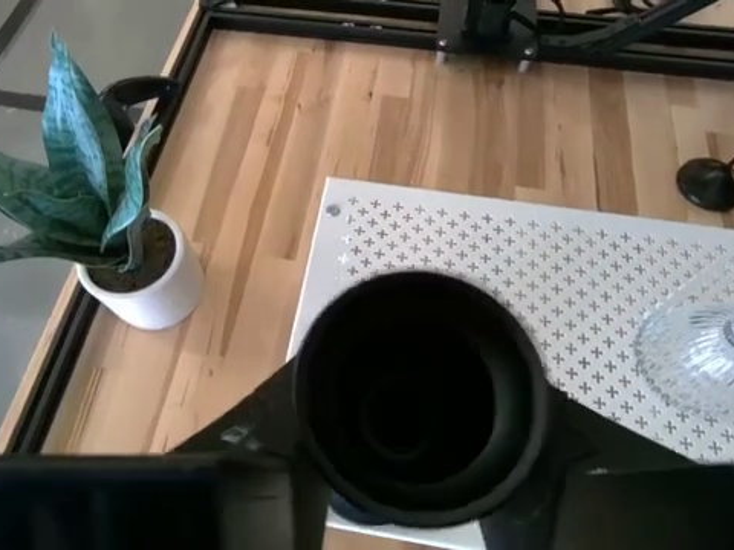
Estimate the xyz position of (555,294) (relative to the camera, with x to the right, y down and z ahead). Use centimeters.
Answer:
(12.5, 1.3, 33.2)

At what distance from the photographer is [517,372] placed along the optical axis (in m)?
0.078

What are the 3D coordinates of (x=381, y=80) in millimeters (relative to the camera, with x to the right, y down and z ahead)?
(18, -247, 629)

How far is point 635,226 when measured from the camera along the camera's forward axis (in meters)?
0.357

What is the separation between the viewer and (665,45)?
0.654 metres

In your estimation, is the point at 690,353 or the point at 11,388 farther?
the point at 11,388

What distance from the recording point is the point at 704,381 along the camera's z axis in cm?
28.1

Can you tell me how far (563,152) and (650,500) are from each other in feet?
1.957

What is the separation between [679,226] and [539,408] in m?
0.353

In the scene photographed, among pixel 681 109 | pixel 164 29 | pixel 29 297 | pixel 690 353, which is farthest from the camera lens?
pixel 164 29

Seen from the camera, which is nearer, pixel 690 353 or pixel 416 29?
pixel 690 353

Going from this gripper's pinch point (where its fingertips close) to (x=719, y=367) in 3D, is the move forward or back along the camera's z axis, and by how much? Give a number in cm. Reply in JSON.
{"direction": "forward", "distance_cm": 16.1}

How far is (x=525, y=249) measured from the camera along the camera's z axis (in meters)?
0.347

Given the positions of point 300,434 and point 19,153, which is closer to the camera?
point 300,434

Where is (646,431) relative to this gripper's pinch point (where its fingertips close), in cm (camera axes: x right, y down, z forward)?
(15.8, 7.2, 18.4)

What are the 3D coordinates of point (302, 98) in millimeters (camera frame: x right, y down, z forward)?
(-81, -219, 612)

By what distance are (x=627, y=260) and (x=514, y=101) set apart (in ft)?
1.115

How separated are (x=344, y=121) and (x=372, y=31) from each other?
14.7 cm

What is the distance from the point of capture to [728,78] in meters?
0.636

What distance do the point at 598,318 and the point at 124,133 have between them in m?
0.549

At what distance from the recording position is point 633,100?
621 mm

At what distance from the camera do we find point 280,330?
1.571 feet

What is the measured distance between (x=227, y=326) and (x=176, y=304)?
5.3cm

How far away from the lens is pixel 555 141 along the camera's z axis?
59.0cm

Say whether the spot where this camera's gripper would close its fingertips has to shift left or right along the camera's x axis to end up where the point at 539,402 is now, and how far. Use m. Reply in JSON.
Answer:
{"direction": "right", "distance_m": 0.018}

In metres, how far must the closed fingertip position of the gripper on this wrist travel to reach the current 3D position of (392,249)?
0.238

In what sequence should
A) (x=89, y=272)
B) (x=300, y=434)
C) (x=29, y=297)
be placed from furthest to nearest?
(x=29, y=297), (x=89, y=272), (x=300, y=434)
